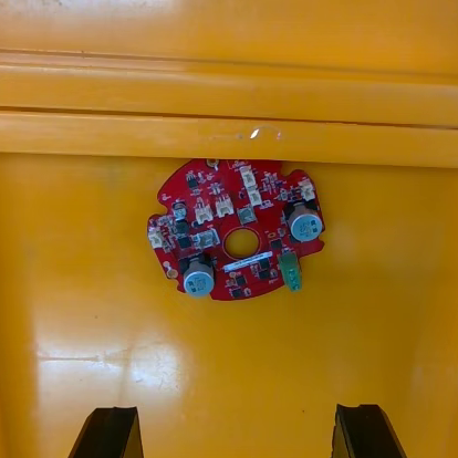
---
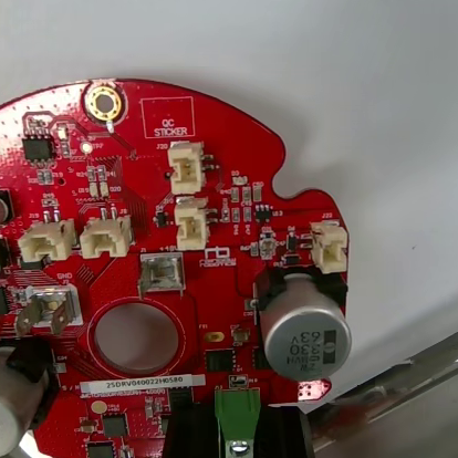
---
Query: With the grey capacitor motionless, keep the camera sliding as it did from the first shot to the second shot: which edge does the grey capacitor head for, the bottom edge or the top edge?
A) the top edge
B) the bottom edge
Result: B
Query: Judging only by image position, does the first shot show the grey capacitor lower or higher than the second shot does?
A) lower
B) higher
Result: B
